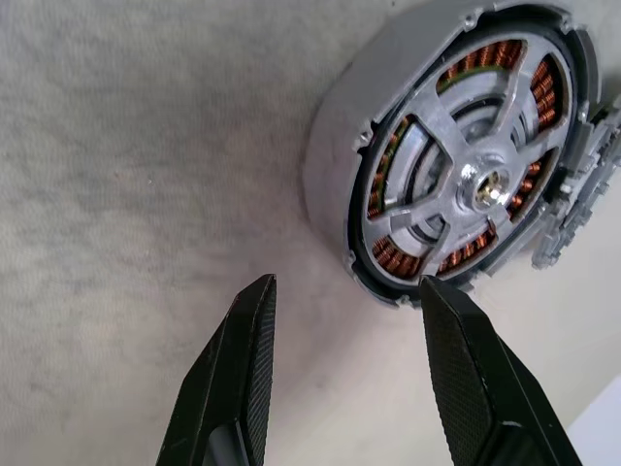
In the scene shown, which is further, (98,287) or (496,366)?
(98,287)

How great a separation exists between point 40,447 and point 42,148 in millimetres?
93

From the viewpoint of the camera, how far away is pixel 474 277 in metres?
0.151

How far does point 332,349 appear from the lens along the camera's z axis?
0.153 meters

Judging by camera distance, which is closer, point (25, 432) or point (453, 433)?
point (453, 433)

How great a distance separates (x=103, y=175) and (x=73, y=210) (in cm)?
1.1

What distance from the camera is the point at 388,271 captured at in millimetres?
117

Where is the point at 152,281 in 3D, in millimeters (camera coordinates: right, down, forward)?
(-42, 13, 106)

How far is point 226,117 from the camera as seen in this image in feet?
0.302

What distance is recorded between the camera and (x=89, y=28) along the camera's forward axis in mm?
72

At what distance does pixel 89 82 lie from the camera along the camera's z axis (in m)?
0.077

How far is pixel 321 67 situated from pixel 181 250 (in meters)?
0.061

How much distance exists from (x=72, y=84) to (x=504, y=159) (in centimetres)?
11.0

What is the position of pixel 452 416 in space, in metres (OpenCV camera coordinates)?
(0.030, 0.036, 0.077)

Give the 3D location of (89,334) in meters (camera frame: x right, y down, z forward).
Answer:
(-0.059, 0.028, 0.106)

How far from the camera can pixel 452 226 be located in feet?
0.381

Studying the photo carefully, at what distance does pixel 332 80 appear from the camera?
9.9 cm

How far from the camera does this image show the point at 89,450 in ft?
0.407

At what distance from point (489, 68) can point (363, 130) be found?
41 mm
